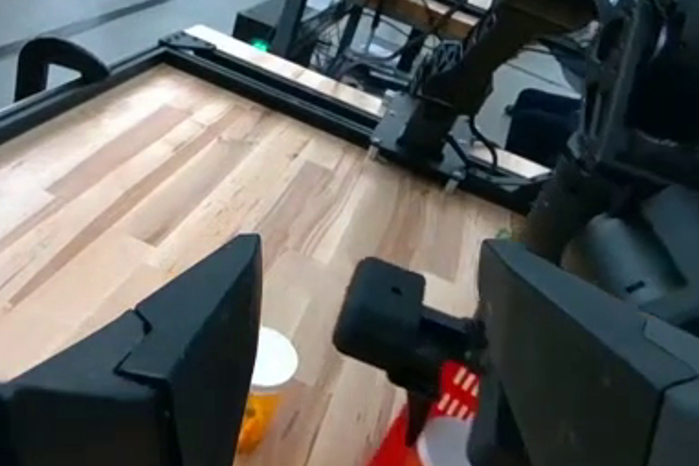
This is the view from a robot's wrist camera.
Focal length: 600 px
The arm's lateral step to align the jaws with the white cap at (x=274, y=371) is 1.6 in left.
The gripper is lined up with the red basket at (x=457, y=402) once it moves 2.4 in right and 7.0 in down.
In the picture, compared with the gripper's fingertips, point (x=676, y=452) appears lower.
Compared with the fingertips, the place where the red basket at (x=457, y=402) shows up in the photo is lower.
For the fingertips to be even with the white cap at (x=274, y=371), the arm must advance 7.3 in.
